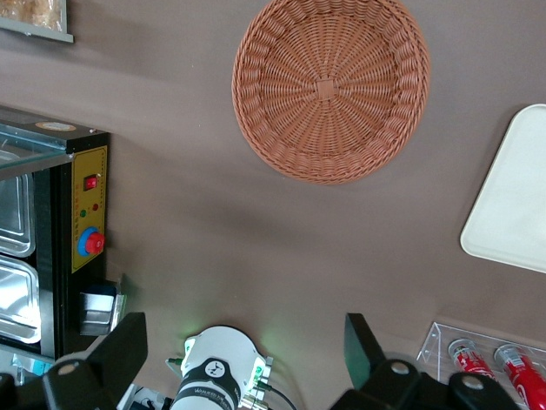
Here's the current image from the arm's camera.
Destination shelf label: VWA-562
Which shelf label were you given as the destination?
The destination shelf label is VWA-562.
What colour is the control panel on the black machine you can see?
Yellow
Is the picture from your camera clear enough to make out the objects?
Yes, the picture is reasonably sharp and evenly lit, so the objects are easy to make out.
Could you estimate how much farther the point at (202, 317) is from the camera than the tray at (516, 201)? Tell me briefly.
7.0 inches behind.
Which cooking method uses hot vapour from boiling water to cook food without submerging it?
Steaming
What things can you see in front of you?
I can see a round wicker basket, a white tray, a black machine with a yellow control panel, red cans in a clear container, and parts of a robot.
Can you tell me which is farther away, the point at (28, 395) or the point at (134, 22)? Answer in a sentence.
The point at (134, 22) is the farther one.
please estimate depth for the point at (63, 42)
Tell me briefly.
Maybe 23.6 inches.
